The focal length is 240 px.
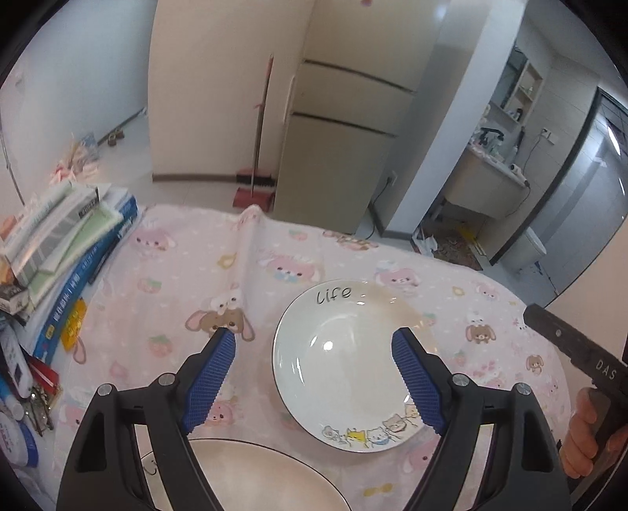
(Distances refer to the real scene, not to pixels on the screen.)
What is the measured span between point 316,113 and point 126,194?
0.845 metres

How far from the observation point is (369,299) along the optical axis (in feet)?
1.001

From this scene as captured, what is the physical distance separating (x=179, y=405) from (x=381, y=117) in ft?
3.769

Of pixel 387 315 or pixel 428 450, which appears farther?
pixel 387 315

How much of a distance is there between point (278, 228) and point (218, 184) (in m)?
1.432

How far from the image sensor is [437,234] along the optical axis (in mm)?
1857

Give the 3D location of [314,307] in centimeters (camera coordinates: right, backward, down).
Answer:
(0.1, -28.2, 4.9)

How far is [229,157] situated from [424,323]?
150.1 cm

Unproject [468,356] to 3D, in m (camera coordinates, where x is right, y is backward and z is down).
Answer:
(0.238, -0.297, 0.140)

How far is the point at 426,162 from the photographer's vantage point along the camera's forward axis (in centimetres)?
117.2

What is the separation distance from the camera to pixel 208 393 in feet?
0.257

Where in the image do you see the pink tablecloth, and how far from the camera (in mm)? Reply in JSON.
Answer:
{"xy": [165, 275], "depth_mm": 267}

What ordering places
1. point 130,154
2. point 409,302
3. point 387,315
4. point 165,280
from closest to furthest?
point 165,280 → point 387,315 → point 409,302 → point 130,154

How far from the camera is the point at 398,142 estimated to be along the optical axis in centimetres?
138.5

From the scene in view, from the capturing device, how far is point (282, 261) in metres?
0.330

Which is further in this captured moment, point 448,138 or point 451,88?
point 448,138

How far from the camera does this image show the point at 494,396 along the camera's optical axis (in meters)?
0.059

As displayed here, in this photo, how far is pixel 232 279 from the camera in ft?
0.911
